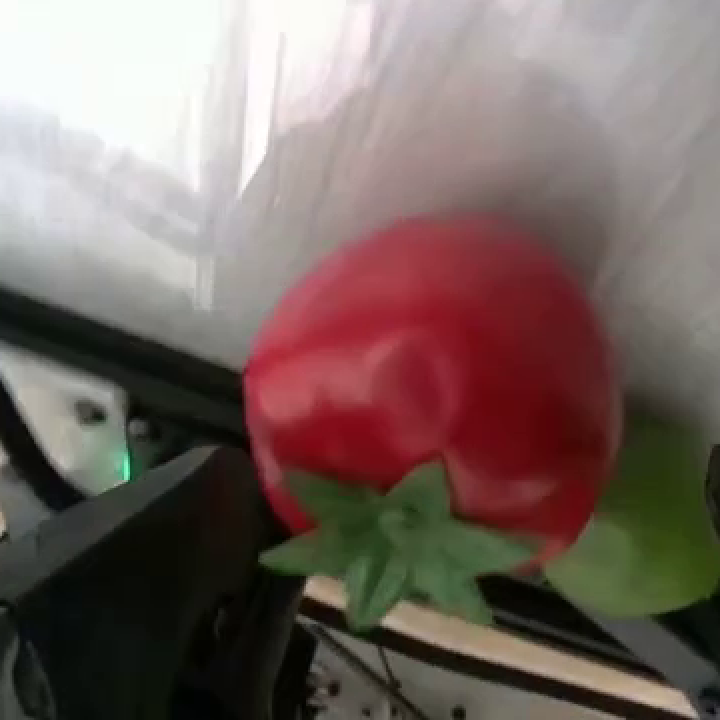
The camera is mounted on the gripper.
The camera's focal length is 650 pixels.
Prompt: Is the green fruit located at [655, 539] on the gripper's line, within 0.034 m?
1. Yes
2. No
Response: 2

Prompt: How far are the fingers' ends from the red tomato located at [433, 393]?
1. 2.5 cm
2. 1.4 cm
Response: 1

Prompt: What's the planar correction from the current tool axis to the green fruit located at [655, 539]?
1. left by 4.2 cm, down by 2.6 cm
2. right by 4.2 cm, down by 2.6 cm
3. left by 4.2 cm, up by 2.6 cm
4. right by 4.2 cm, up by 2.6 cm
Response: 2

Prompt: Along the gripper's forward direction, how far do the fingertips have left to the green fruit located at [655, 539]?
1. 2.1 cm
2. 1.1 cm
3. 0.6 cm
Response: 1

